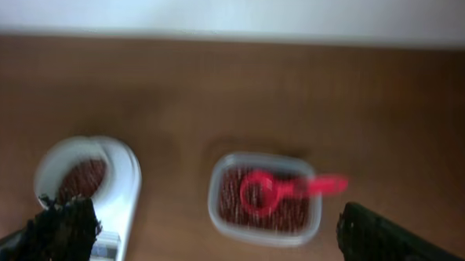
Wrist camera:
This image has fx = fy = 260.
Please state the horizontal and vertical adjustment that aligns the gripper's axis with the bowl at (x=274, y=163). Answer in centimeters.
To line the gripper up with the bowl at (x=274, y=163) in its own frame, it should move 8.1 centimeters to the right and 15.5 centimeters down.
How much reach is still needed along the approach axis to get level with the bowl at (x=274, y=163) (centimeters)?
Looks like 26.0 centimeters.
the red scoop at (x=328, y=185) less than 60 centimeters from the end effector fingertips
yes
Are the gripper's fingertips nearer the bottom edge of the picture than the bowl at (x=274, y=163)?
Yes.
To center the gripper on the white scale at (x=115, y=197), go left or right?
I'd say left.
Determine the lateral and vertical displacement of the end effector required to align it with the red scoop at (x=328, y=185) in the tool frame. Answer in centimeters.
The in-plane displacement from the gripper axis to the red scoop at (x=328, y=185) amounts to 14.9 centimeters to the right and 15.9 centimeters down.
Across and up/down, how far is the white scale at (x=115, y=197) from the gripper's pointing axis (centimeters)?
Move 17.7 centimeters to the left and 22.4 centimeters down.
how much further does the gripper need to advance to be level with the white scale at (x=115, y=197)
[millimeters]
Roughly 258 millimeters.
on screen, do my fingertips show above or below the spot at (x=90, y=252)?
The fingertips appear above the spot at (x=90, y=252) in the 2D image.
